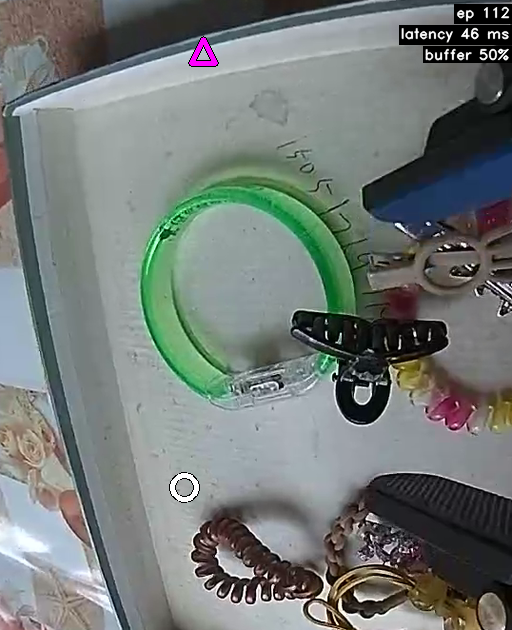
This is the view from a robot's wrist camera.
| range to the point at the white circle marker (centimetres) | 24.5 |
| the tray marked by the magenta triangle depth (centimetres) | 15.8 |
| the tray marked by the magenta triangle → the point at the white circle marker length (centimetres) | 17.5 |
